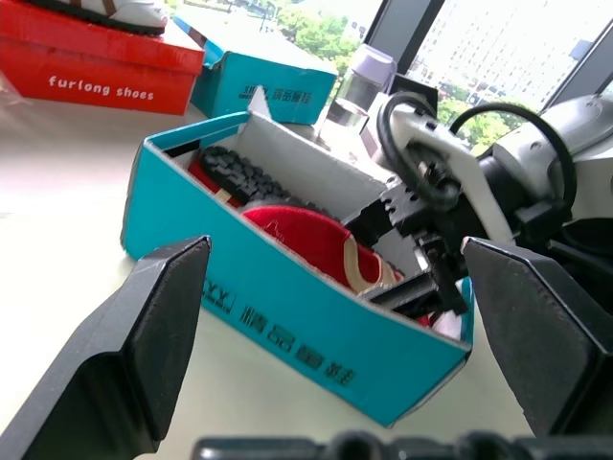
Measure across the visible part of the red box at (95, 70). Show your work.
Physical span ≈ 6.3 cm
Edge pixels: (91, 103), (102, 26)
Apparent span = √((102 − 91)² + (103 − 26)²) = 78 px
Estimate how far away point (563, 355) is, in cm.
6.5
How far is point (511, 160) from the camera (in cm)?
19.3
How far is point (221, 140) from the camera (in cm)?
26.6
